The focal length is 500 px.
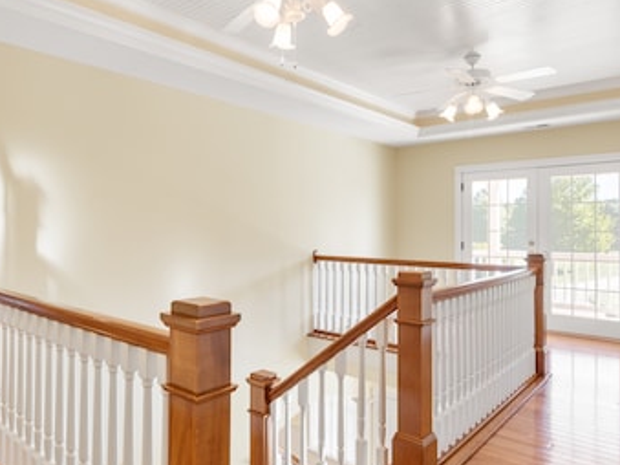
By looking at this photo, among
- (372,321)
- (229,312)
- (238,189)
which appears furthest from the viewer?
(238,189)

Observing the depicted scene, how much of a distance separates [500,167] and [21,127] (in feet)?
18.6

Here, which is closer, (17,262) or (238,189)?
(17,262)

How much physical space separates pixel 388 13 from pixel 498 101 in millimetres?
2932

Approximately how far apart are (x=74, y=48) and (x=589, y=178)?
5700 millimetres

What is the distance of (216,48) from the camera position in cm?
396

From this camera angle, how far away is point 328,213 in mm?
6277

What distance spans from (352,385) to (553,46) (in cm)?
365

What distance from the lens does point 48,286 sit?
3.33 meters

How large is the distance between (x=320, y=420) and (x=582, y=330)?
492 centimetres

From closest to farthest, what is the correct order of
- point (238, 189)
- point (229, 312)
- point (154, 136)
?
point (229, 312), point (154, 136), point (238, 189)

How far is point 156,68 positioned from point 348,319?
3.42 metres

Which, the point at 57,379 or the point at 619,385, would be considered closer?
the point at 57,379

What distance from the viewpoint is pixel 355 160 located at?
6763 millimetres

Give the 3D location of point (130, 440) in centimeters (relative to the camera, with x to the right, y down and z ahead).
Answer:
(-61, 70, 163)

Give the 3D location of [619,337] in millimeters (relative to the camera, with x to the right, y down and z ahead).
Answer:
(3327, 1147, 6097)

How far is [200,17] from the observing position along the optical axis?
3594mm

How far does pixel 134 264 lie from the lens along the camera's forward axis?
3.96 metres

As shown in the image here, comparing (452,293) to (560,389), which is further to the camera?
(560,389)

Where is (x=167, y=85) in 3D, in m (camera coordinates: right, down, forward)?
(-1.26, -1.28, 4.18)

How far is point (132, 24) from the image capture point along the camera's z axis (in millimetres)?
3255

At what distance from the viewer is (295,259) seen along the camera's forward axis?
5.77 meters

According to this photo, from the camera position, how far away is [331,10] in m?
2.61
